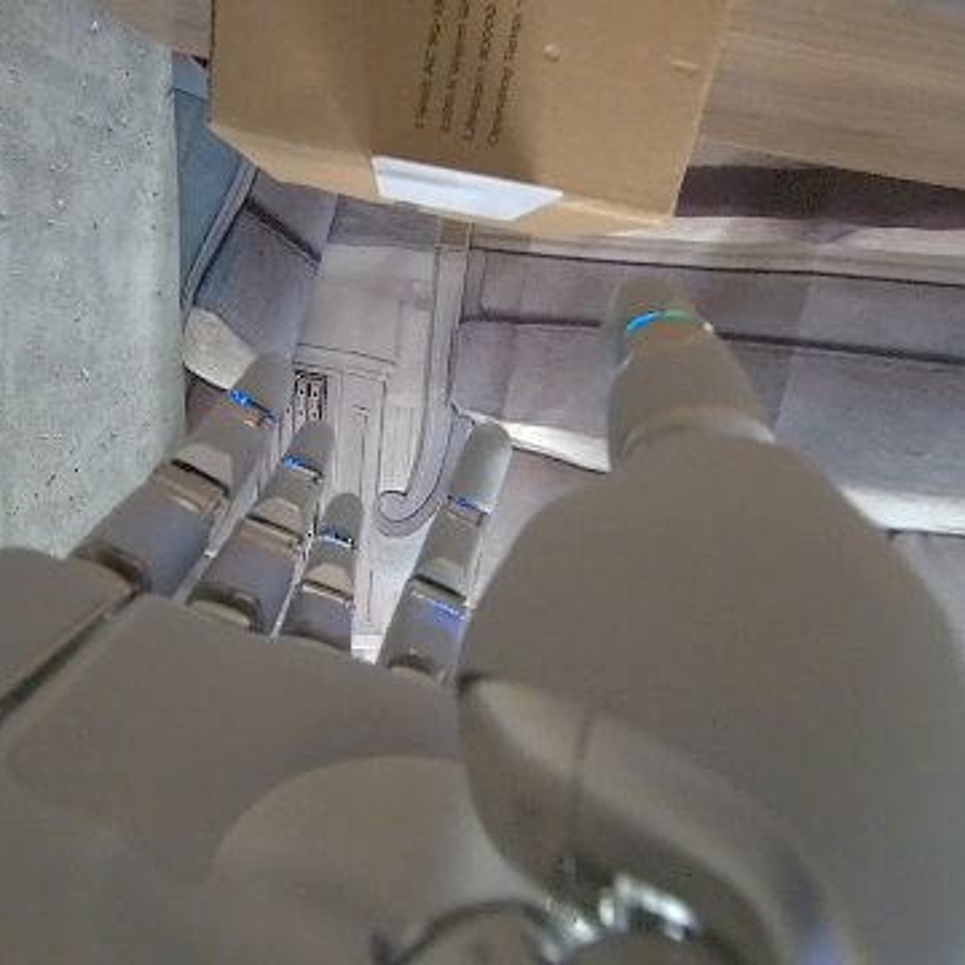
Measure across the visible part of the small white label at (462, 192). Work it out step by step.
True size: about 5.8 cm
Edge pixels: (375, 176), (539, 207)
Apparent size = sqrt((539 - 375)^2 + (207 - 176)^2) = 167 px
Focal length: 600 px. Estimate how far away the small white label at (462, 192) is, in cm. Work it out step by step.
Depth = focal length * true size / apparent size = 600 * 5.8 / 167 = 20.8 cm
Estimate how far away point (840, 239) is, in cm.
44.6
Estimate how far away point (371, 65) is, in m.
0.175
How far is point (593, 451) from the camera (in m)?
0.549
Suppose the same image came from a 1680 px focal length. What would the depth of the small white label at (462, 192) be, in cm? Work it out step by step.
Depth = focal length * true size / apparent size = 1680 * 5.8 / 167 = 58.3 cm
